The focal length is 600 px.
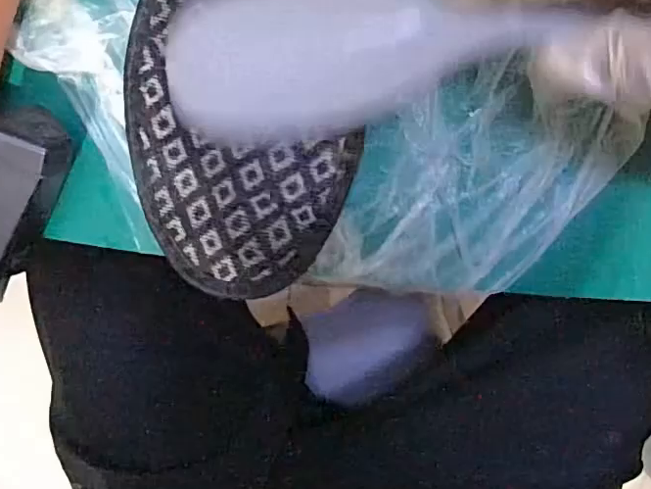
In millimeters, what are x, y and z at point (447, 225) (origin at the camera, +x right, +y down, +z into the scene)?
(47, -7, 228)

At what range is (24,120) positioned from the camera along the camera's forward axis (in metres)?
0.192

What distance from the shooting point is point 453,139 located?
21.8 cm

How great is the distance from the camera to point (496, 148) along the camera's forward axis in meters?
0.220

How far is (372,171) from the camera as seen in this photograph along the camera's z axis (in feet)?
0.730

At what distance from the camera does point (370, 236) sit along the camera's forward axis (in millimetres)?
230

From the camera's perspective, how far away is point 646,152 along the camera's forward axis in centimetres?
21.6

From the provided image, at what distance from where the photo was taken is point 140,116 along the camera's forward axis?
0.212 metres

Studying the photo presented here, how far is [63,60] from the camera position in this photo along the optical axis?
0.701ft

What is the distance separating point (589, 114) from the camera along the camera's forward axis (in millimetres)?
214
